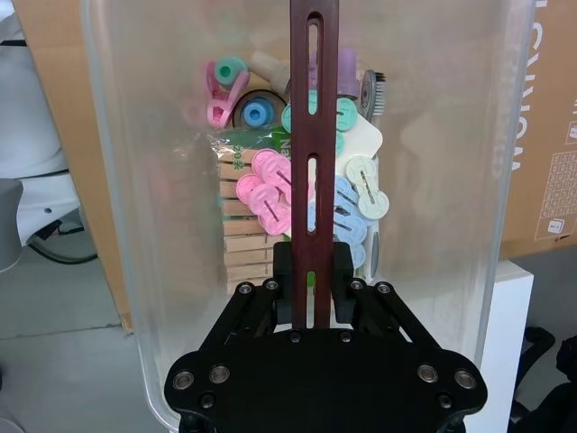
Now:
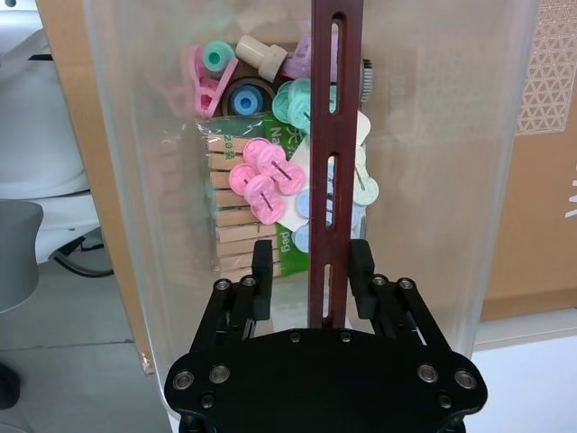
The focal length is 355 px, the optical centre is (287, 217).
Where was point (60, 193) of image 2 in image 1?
[38, 173]
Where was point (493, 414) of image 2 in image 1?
hidden
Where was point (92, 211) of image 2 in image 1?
[69, 190]
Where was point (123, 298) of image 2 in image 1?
[103, 262]
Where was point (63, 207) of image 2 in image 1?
[41, 186]
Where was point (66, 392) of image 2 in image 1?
[49, 380]
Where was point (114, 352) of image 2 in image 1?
[95, 338]
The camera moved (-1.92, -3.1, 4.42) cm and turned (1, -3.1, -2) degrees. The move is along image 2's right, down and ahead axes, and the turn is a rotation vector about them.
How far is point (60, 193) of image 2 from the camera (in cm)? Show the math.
Same point in image 1: (38, 173)
Lens distortion: small
With the camera's turn undone = (38, 173) rotated by (-1, 3.1, 2) degrees = (68, 173)
Shift in y = 173 - 193 = -20 px
Pixels from centre = 173 - 217 = -44 px
Depth = (focal length · move down - pixels from centre · move ahead) / shift = (355 · (-3.1) - (-44) · 4.42) / (-20) = (-1100.5 - (-194.48)) / (-20) = -906.02 / (-20) = 45.3 cm
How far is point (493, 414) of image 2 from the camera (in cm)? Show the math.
Same point in image 1: hidden, so can't triangulate
Estimated depth ≈ 42.2 cm
